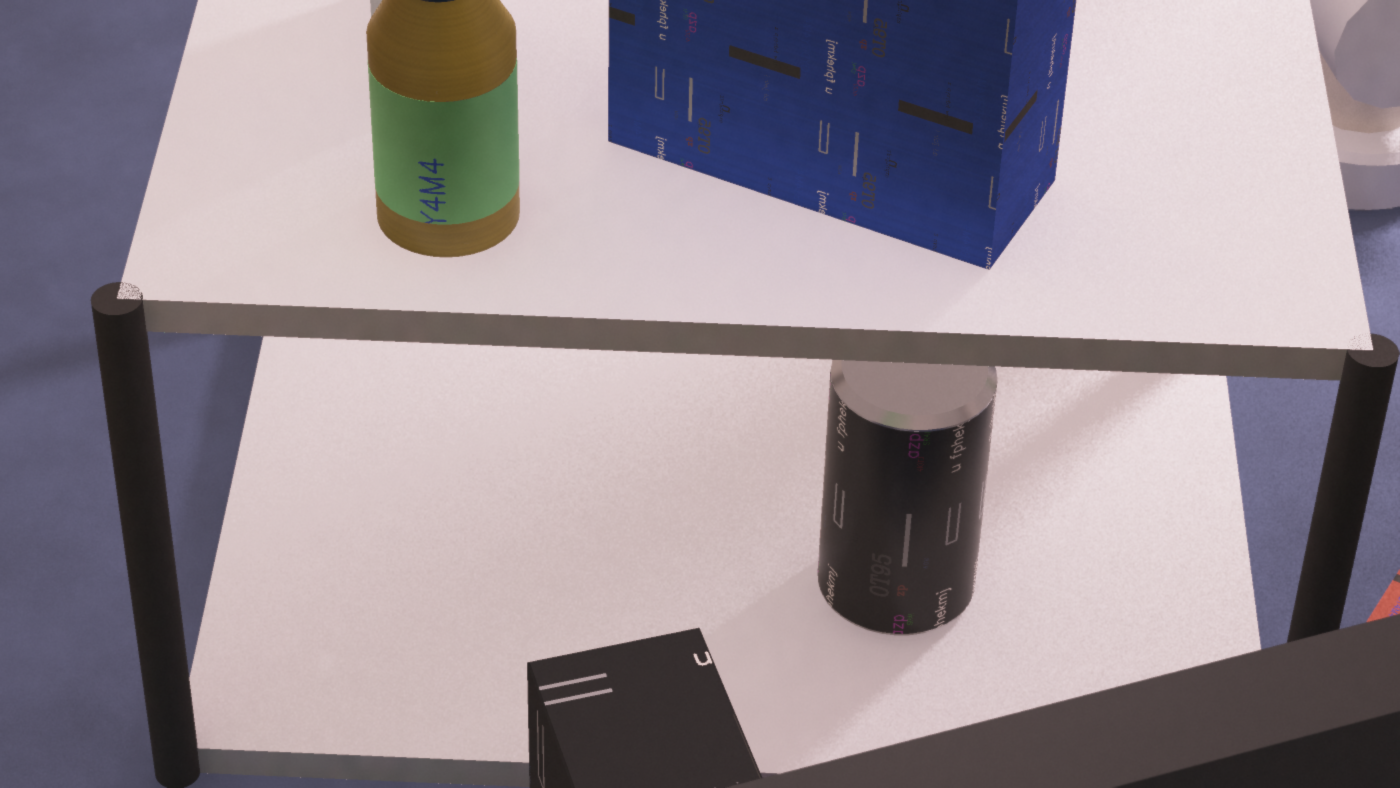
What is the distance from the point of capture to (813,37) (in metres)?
1.117

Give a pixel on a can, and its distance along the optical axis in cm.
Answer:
(904, 492), 127.0 cm

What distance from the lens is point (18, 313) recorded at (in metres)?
1.493

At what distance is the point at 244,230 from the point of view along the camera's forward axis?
1151 millimetres

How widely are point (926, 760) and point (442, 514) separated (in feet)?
2.851

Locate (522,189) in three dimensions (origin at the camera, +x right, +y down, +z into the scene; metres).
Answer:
(-0.065, -0.075, 1.172)

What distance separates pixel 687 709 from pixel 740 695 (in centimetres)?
21.5

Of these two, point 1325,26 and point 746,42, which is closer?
point 746,42

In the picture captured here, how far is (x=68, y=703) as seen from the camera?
1310 millimetres

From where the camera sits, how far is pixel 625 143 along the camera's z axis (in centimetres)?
119.0

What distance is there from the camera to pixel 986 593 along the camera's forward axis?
1348 millimetres

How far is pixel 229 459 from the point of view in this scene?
1.422m

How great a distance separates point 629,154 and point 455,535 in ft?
0.804

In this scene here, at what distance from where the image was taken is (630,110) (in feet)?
3.868

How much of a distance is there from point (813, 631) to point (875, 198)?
24.8cm

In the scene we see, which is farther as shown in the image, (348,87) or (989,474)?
(989,474)

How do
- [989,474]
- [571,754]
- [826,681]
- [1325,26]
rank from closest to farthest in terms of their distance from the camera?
1. [571,754]
2. [826,681]
3. [989,474]
4. [1325,26]

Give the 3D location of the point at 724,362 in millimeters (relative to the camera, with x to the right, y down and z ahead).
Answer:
(11, -14, 1456)
